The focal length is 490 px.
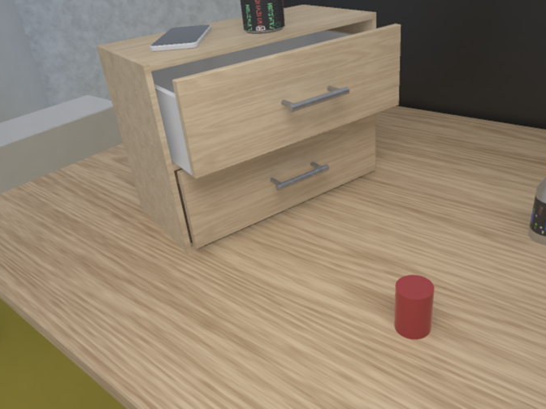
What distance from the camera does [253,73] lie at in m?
0.65

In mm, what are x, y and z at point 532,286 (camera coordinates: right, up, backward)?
(346, -109, -635)

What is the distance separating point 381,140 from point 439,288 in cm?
51.7

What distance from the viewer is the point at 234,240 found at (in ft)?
2.64

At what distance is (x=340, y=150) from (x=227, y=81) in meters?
0.31

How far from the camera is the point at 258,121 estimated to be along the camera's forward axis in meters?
0.69

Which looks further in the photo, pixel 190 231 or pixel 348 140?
pixel 348 140

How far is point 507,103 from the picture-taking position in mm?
1109

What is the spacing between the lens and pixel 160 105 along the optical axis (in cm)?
68.1

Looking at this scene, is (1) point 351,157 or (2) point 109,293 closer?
(2) point 109,293

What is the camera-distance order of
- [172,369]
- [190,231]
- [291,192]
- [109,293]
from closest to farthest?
[172,369], [109,293], [190,231], [291,192]

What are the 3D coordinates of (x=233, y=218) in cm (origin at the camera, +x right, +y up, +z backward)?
(-6.4, -2.3, -79.7)

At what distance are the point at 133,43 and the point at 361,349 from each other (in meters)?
0.58

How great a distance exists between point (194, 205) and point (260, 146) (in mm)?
139

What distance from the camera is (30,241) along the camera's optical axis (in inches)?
34.29

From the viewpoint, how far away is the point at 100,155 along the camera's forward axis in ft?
3.90

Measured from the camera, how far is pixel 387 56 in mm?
779
